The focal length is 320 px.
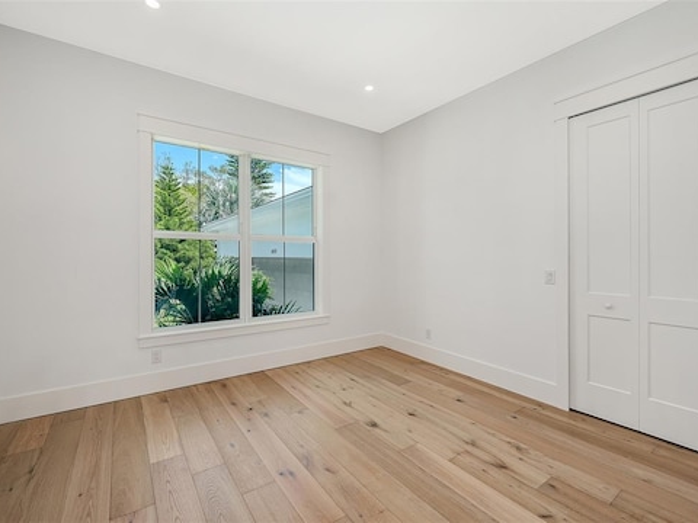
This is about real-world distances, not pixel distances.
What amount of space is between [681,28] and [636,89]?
35cm

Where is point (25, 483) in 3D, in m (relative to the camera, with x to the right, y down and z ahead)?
(-1.67, 1.14, 1.65)

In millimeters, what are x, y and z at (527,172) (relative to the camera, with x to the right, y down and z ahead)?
(1512, -763, 2778)

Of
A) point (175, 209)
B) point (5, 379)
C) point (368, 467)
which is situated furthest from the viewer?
point (175, 209)

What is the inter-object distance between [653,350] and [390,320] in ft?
8.21

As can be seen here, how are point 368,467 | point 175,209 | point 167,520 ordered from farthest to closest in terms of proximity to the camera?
point 175,209, point 368,467, point 167,520

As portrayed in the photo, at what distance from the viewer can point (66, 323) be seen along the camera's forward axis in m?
2.41

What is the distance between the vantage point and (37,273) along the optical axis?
2322mm

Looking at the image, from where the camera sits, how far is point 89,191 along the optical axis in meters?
2.51

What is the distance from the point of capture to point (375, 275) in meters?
4.23

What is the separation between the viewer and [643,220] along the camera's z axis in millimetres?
2186

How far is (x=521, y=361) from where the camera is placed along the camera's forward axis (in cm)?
280

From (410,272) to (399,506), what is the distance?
8.64 ft

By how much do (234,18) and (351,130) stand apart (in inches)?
78.3

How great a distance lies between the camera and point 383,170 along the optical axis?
4268mm

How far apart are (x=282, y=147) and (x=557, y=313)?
9.85 feet

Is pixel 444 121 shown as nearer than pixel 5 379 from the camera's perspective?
No

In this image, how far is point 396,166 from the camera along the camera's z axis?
4.07 metres

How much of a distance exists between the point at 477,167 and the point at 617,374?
2008mm

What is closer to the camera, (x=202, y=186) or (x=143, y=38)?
(x=143, y=38)

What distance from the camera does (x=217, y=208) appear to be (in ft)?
10.6

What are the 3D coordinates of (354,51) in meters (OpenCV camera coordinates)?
(0.04, -1.66, 2.55)

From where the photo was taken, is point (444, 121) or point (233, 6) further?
point (444, 121)
